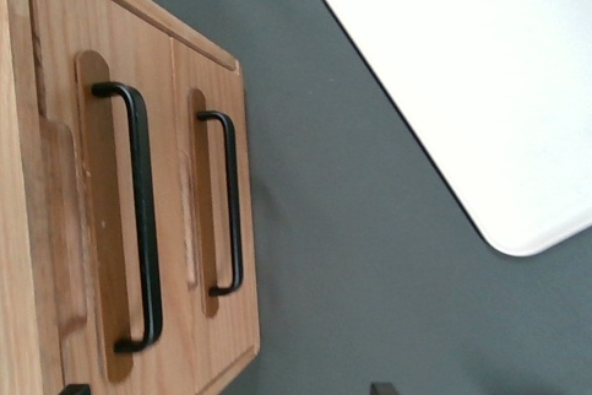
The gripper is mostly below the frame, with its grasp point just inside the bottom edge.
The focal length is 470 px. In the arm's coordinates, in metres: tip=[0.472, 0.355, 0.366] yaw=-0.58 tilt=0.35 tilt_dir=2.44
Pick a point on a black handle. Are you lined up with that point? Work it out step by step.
Black handle: pixel (104, 88)
Going straight down, the gripper lands at: (368, 246)
Error right in the image ≈ -0.124 m
Error up in the image ≈ 0.129 m
Image right, in the arm's axes = (cos(yaw), sin(yaw)) = (cos(-0.58), sin(-0.58)) = (0.836, -0.548)
Image up, in the arm's axes = (-sin(yaw), cos(yaw)) = (0.548, 0.836)
Move = error right · image right + error up · image up = -0.124 · (0.836, -0.548) + 0.129 · (0.548, 0.836) = (-0.033, 0.176) m
New position = tip + move = (0.472, 0.355) + (-0.033, 0.176) = (0.439, 0.531) m
Length of the move = √((-0.033)² + 0.176²) = 0.179 m
Lined up (within 0.02 m)? 0.179 ≥ 0.02, so no
